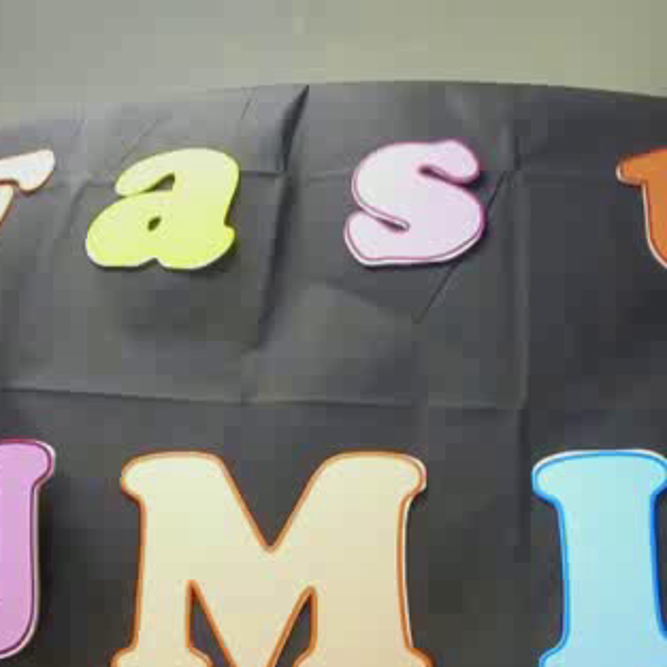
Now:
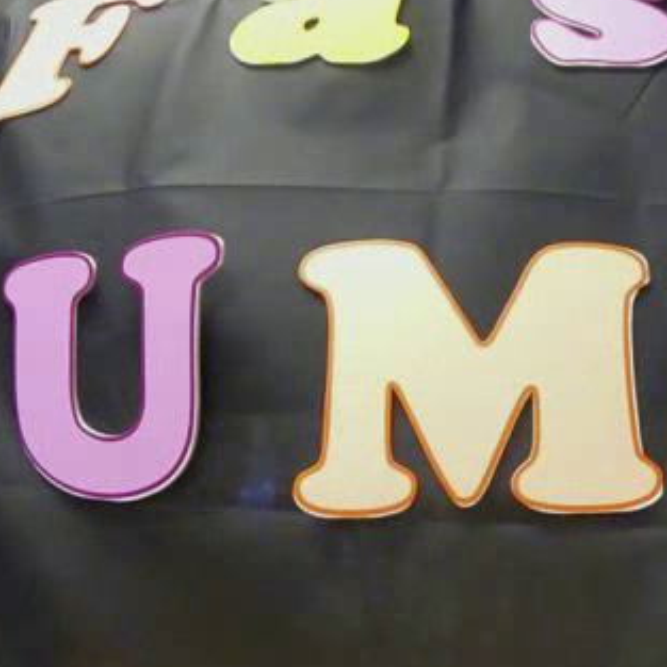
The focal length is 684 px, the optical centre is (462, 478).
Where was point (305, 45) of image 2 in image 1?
[146, 247]
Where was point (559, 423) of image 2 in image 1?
[335, 619]
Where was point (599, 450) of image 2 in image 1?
[371, 643]
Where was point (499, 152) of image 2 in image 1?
[302, 361]
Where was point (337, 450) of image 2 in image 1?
[147, 636]
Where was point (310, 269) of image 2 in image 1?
[129, 477]
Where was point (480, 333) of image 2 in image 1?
[268, 539]
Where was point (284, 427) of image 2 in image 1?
[107, 611]
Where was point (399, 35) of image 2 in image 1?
[226, 238]
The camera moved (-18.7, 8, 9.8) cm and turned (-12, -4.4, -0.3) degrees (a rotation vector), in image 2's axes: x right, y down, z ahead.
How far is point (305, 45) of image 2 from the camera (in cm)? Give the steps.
In image 1: (146, 247)
Lens distortion: too large to triangulate
Depth ≈ 69.7 cm
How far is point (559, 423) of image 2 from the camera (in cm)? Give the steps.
In image 1: (335, 619)
Lens distortion: too large to triangulate
Depth ≈ 69.4 cm
